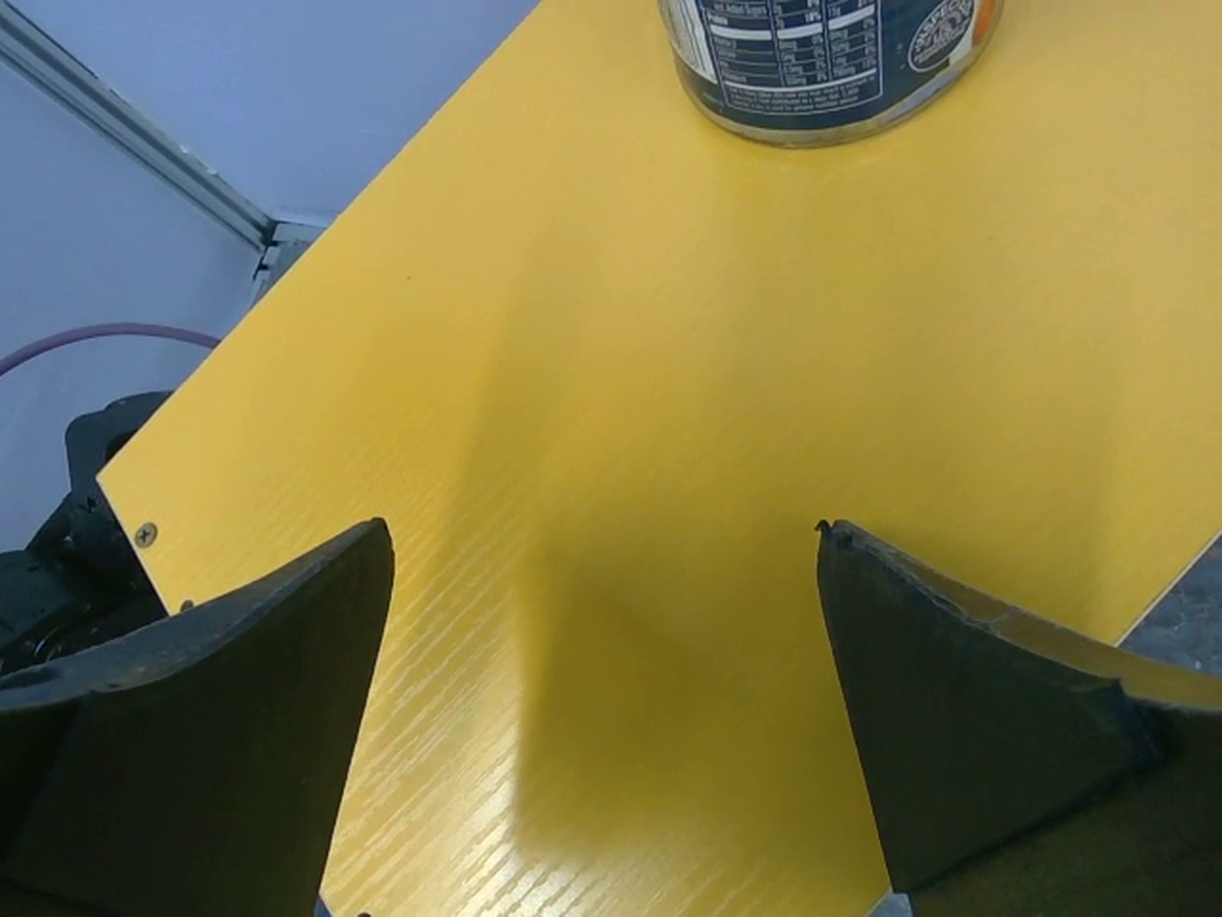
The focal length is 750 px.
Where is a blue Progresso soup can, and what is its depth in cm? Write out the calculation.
Position in the image: (787, 71)
Opposite edges: (680, 72), (961, 72)
Apparent span = 961 - 680 = 281 px
Physical span: about 6.8 cm
Depth = focal length * physical span / apparent span = 750 * 6.8 / 281 = 18.1 cm
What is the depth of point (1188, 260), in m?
0.152
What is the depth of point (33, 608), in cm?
32.5
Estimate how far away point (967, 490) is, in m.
0.152
